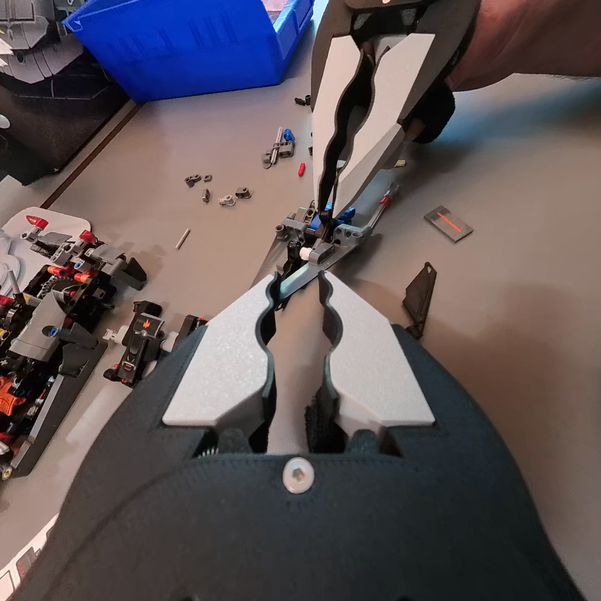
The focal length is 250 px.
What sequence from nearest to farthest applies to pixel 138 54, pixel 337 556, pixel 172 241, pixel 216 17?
1. pixel 337 556
2. pixel 172 241
3. pixel 216 17
4. pixel 138 54

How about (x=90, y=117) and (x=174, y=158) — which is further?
(x=90, y=117)

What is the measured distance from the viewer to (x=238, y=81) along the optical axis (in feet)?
1.126

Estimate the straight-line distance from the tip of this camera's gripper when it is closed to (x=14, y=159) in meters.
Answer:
0.482

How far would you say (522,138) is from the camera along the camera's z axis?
0.684ft

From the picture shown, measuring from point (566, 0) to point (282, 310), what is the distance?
9.85 inches

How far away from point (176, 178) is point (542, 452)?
390 millimetres

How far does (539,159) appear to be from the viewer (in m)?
0.197

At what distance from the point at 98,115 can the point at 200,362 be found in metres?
0.534

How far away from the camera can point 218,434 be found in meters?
0.062

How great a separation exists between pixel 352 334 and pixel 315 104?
0.163 metres

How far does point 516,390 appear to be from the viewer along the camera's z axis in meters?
0.139

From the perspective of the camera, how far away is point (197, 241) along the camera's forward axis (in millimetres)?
247

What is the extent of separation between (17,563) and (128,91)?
563 millimetres

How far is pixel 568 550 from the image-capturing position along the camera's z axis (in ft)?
0.360

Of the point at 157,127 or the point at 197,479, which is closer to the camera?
the point at 197,479

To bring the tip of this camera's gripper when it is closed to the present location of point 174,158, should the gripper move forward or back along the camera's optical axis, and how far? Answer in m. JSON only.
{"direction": "forward", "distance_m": 0.170}

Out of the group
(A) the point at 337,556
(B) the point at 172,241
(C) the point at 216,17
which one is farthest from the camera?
(C) the point at 216,17

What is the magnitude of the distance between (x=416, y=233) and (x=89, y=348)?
0.277 metres

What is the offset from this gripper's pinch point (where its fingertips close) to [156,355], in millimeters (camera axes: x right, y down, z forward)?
(-109, 57, 39)

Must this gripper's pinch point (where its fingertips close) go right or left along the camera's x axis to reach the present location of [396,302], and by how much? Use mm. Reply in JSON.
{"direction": "right", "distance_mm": 66}

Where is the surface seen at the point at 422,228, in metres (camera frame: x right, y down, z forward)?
(0.094, -0.055, 0.195)

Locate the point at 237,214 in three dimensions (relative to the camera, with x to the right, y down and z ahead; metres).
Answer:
(-0.063, -0.086, 0.250)

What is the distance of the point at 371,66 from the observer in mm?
158

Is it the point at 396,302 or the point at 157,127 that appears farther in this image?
the point at 157,127

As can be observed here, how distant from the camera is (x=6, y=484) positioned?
0.604ft

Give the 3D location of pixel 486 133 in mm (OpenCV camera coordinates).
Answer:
(162, -146, 220)
